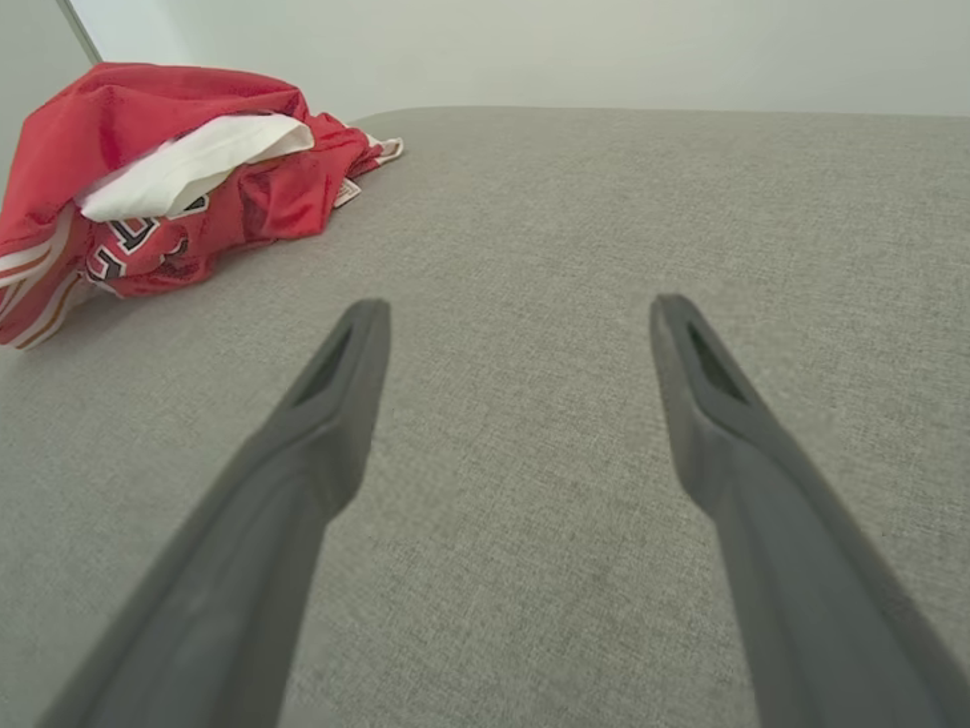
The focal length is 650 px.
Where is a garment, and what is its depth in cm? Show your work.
Pixel: (157, 181)
Edges: (105, 64), (191, 281)
Size in the image = √((191 − 105)² + (281 − 64)²) = 233 px
True size ≈ 13.3 cm
Distance = focal length × true size ÷ size in the image = 650 × 13.3 ÷ 233 = 37.1 cm
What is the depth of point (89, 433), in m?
0.31
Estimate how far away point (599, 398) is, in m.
0.23
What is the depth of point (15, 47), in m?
0.88
